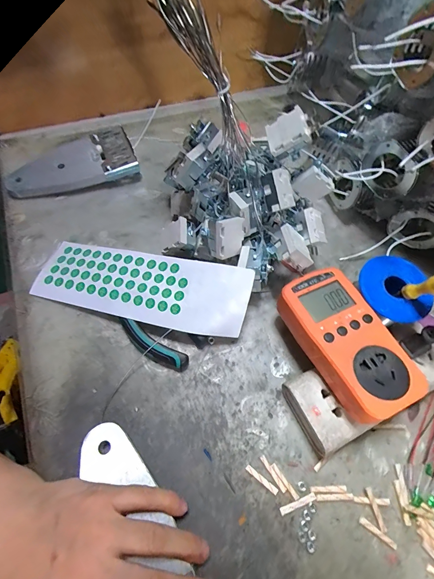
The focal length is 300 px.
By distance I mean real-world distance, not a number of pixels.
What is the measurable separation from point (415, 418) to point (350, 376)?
0.112 meters

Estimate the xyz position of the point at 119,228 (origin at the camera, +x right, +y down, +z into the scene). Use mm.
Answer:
(-119, -74, 359)

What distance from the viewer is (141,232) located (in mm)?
359

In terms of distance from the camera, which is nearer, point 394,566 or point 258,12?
point 394,566

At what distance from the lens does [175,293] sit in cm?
28.3

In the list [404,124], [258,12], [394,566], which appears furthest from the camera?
[258,12]

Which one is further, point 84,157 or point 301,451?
point 84,157

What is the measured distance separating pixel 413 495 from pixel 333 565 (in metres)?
0.085

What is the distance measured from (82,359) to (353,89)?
1.587 feet

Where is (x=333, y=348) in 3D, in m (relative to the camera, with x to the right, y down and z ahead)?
(0.095, 0.047, 0.243)

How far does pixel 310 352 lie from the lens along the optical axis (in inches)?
10.14

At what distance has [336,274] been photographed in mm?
280

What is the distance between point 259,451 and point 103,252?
246 millimetres

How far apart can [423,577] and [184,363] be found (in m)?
0.243

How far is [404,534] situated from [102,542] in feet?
0.755

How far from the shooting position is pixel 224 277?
10.95 inches

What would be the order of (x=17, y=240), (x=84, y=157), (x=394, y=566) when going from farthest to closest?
(x=84, y=157) → (x=17, y=240) → (x=394, y=566)

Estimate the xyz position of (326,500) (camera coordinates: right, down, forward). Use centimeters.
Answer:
(9.0, 17.2, 24.6)

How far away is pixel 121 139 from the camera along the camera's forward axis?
38.3cm

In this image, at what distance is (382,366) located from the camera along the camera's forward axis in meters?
0.236

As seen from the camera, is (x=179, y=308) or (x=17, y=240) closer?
(x=179, y=308)

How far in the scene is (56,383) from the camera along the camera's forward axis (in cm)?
27.0

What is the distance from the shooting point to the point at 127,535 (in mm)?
194
